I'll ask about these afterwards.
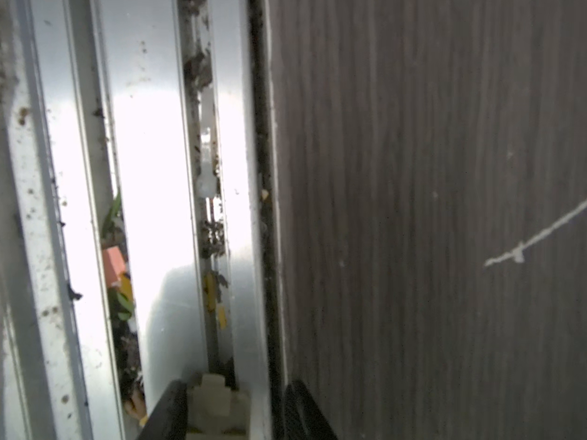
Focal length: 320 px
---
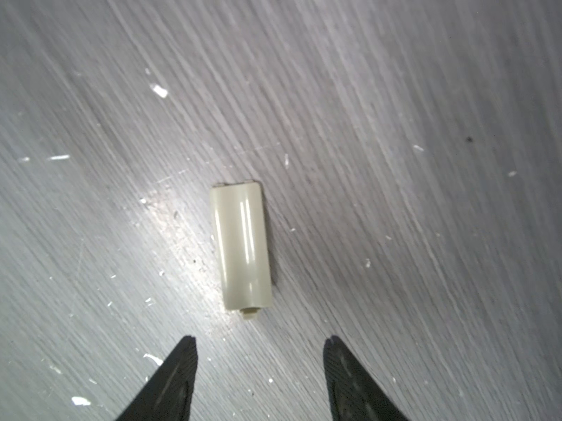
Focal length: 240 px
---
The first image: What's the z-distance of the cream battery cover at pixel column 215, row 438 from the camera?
3.8 inches.
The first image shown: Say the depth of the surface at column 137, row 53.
3.2 inches.
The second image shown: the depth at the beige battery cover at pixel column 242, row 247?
4.5 inches.
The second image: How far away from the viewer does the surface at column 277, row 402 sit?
5.4 inches.
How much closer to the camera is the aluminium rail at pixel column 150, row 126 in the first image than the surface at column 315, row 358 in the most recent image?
1.8 inches.
